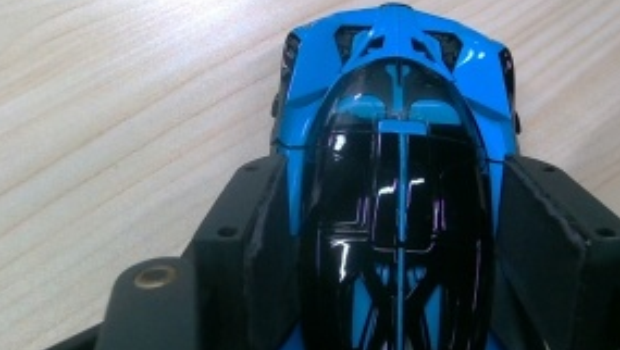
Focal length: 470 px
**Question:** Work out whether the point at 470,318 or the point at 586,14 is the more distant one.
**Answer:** The point at 586,14

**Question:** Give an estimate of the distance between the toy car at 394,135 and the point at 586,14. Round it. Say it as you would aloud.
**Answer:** Thirteen centimetres

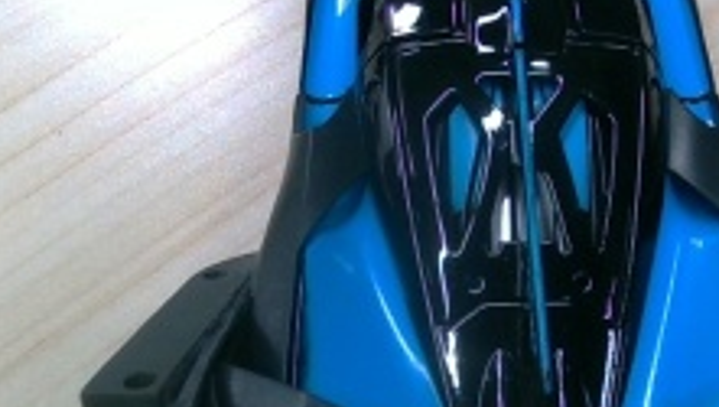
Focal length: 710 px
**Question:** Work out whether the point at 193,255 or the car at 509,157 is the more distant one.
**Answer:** The point at 193,255

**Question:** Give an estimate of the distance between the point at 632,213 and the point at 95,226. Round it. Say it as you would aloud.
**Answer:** Nine centimetres

